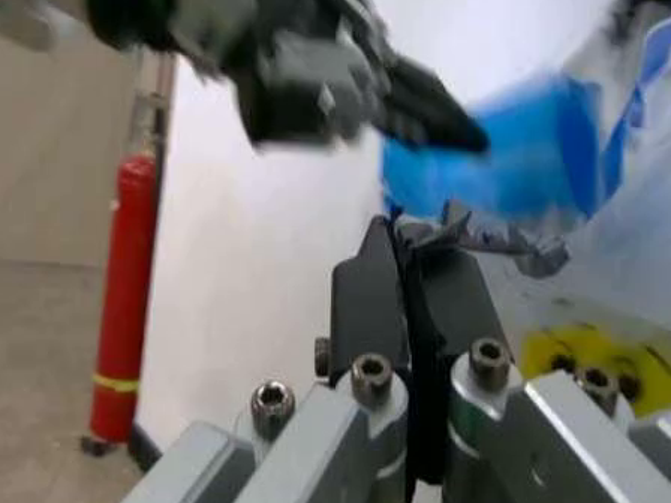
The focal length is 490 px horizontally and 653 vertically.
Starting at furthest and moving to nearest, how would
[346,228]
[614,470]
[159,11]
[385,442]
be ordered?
1. [346,228]
2. [159,11]
3. [385,442]
4. [614,470]

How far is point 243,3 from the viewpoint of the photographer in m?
0.21

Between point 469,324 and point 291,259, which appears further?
point 291,259

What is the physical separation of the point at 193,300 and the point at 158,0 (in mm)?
621

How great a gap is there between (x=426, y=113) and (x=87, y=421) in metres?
0.98

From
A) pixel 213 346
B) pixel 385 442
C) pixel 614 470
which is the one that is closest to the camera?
pixel 614 470

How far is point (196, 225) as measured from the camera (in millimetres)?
811

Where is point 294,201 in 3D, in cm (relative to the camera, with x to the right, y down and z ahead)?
(-5.4, -5.0, 64.4)

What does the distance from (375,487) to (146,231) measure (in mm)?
931

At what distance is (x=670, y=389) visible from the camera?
1.003ft

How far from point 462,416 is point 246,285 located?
2.090ft

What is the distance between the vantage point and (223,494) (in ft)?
0.24

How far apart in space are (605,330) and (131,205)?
2.745 ft

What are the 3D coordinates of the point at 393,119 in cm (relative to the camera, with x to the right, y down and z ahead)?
(2.9, -5.0, 24.3)

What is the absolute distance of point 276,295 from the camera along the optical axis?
65.7 cm

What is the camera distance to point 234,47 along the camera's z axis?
21.9 cm

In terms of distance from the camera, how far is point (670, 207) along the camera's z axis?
30.4 centimetres

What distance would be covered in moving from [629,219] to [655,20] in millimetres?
106

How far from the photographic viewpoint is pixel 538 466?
0.08m

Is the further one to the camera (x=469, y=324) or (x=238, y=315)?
(x=238, y=315)

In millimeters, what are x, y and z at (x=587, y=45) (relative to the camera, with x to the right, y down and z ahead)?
(192, -117, 364)

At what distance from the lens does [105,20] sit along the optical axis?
0.23 m
